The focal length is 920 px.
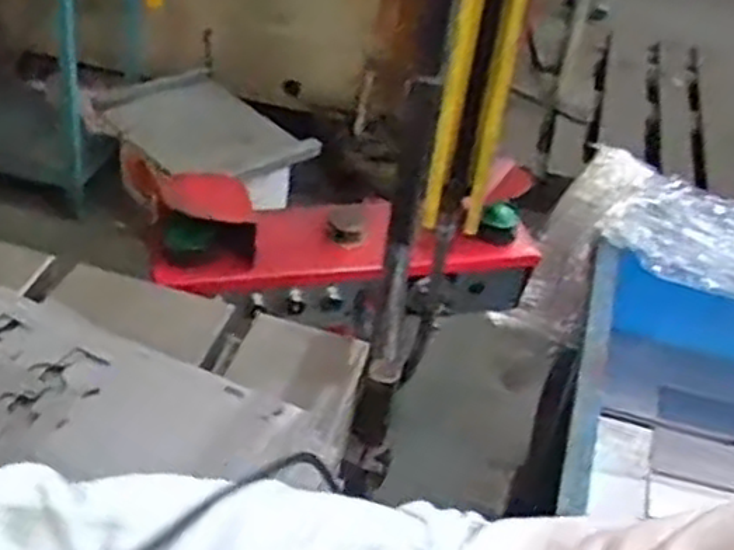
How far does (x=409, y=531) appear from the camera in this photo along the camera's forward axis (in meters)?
0.35

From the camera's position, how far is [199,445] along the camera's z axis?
0.65 meters

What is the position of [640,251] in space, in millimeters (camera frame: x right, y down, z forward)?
(489, -41, 1662)

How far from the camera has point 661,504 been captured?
1.55 meters

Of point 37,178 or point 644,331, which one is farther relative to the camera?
point 37,178

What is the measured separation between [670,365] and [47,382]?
4.702 feet

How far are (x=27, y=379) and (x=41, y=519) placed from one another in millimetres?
352

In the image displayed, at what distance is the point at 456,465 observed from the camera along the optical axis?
7.012 feet

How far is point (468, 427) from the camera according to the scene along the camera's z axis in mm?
2035

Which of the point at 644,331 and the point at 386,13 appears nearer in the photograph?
the point at 644,331

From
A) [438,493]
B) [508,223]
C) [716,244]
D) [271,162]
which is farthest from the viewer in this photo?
[271,162]

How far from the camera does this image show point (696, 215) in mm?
1694

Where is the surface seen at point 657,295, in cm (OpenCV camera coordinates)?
(53.9, 3.8, 172.7)

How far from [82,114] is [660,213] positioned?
1627mm

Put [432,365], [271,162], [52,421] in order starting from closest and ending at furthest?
[52,421] < [432,365] < [271,162]

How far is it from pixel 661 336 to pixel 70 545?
1.64 metres

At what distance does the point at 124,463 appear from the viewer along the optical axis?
2.055ft

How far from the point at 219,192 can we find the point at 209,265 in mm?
103

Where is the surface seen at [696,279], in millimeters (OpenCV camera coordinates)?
(600, 9, 1695)

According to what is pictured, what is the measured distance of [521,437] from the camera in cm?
203.2

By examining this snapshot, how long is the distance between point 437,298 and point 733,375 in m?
0.75

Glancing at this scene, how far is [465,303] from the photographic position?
1.45 meters

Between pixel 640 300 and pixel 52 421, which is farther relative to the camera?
pixel 640 300
